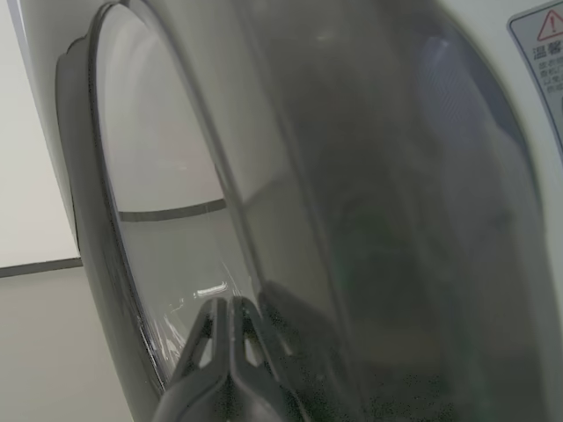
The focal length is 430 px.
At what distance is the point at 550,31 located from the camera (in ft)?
0.574

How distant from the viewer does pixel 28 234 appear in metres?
1.278

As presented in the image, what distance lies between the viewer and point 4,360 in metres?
0.899

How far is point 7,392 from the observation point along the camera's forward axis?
0.792 metres

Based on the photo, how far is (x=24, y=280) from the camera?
132.0 cm

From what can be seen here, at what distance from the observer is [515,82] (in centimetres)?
18.6

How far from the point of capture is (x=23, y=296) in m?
1.200

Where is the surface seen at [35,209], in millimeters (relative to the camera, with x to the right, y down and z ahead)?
(-765, -6, 1255)

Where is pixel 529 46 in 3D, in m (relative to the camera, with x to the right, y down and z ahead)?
(0.093, -0.062, 0.180)

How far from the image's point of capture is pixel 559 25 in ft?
0.566

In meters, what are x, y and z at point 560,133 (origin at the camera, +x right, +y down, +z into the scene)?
(0.108, -0.030, 0.184)

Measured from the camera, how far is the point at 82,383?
0.812m
